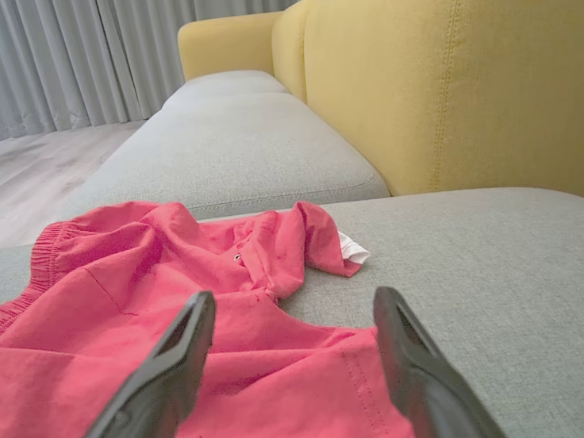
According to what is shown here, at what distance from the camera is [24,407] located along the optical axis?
0.166m

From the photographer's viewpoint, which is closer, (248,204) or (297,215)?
(297,215)

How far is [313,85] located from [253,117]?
44.6 centimetres

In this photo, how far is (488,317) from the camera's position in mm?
241

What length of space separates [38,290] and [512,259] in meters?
0.350

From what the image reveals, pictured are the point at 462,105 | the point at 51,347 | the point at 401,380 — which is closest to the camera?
the point at 401,380

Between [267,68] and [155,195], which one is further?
[267,68]

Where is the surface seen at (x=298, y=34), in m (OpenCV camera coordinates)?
(0.025, -0.686, 1.567)

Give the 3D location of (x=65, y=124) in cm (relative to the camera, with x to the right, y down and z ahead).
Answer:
(-194.4, -80.1, 345.1)

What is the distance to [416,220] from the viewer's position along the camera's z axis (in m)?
0.382

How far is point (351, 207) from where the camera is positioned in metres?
0.435

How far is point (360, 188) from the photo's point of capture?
0.637m

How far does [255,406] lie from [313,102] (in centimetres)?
134.2

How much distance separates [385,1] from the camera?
0.688 m

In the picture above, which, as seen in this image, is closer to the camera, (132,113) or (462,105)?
(462,105)

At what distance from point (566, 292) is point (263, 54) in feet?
8.658

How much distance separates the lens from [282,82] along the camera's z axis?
2.041 metres

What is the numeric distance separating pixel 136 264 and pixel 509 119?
0.514 m

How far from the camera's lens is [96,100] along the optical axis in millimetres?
3424

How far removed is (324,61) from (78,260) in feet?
3.467

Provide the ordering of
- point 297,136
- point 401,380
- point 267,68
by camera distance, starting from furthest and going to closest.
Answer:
point 267,68 > point 297,136 > point 401,380

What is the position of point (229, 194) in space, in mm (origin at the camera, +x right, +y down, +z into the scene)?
(-95, -36, 608)

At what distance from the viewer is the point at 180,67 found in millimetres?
3444
